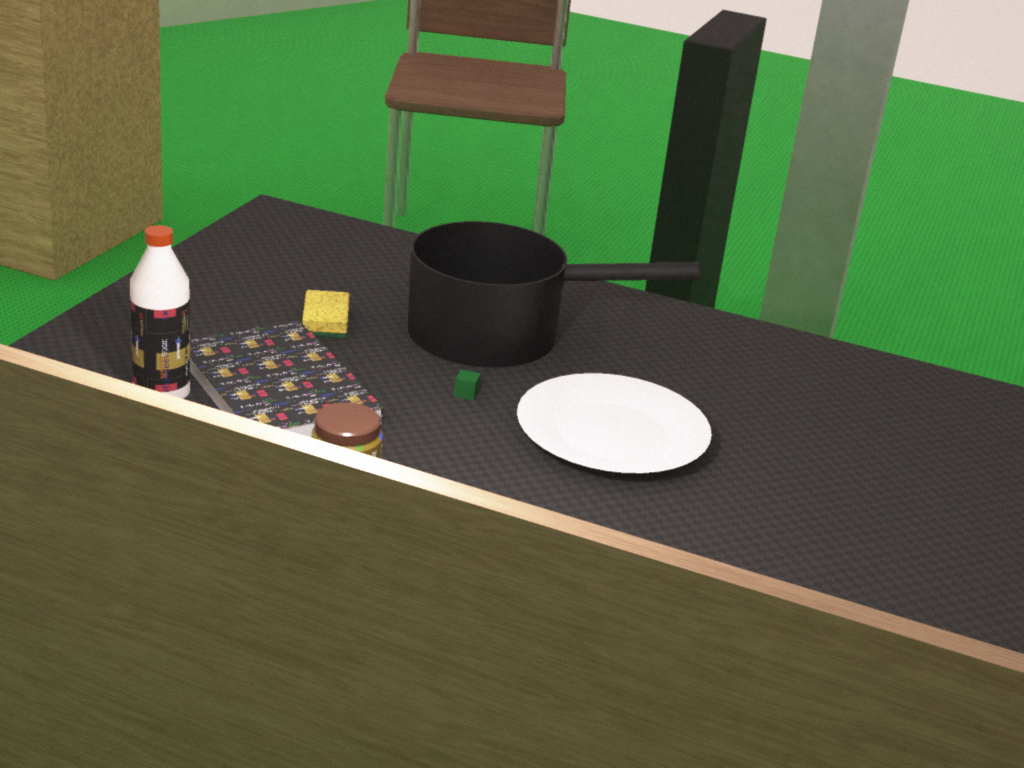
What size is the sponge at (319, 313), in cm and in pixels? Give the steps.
Real size ≈ 5.7 cm
Edges: (303, 312), (347, 315)
Size in pixels = √((347 − 303)² + (315 − 312)²) = 44 px
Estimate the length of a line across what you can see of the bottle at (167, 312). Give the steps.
Real size ≈ 6.3 cm
Edges: (131, 312), (189, 312)
Size in pixels = 189 − 131 = 58 px
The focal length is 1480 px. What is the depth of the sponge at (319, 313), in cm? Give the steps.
Depth = focal length × real size / size in pixels = 1480 × 5.7 / 44 = 191.7 cm
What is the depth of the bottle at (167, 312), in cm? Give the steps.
Depth = focal length × real size / size in pixels = 1480 × 6.3 / 58 = 160.8 cm
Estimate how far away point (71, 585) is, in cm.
123.8
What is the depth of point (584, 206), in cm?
430.5
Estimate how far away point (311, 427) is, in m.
1.652
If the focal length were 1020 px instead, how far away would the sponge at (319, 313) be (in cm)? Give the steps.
Depth = focal length × real size / size in pixels = 1020 × 5.7 / 44 = 132.1 cm
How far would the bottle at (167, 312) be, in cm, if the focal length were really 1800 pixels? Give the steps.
Depth = focal length × real size / size in pixels = 1800 × 6.3 / 58 = 195.5 cm
